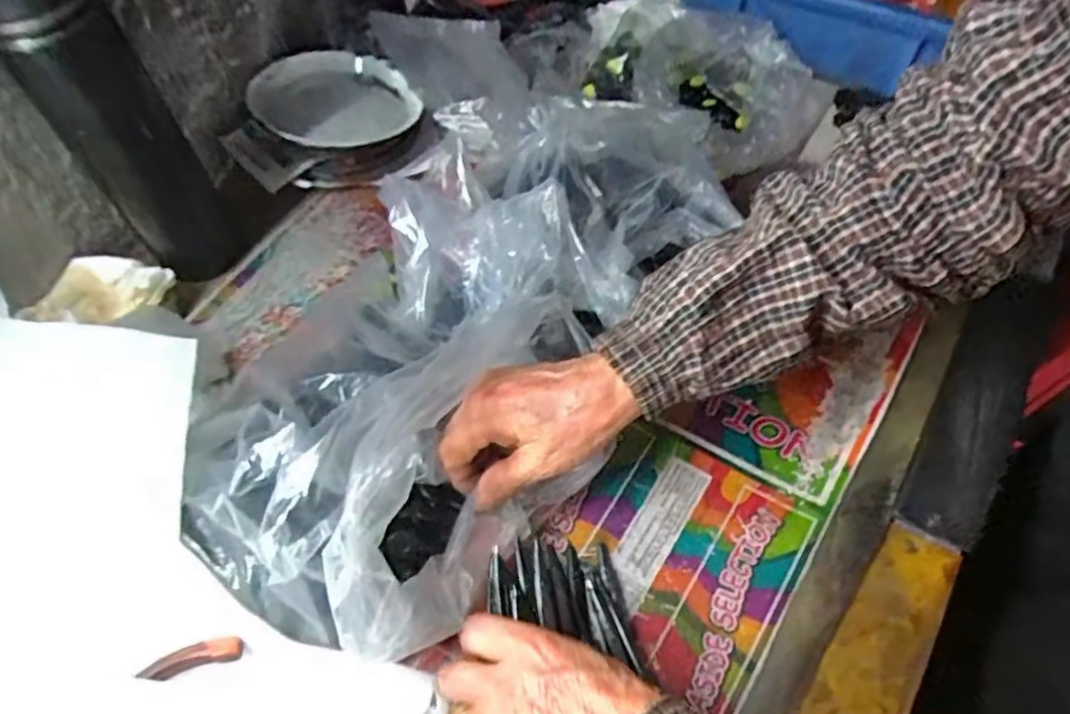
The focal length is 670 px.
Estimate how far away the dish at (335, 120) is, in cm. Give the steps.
Edges: (222, 139), (418, 138)
Actual span ≈ 16.4 cm
Apparent span = √((418 − 222)² + (139 − 138)²) = 196 px
Depth = focal length × actual span / apparent span = 670 × 16.4 / 196 = 56.1 cm
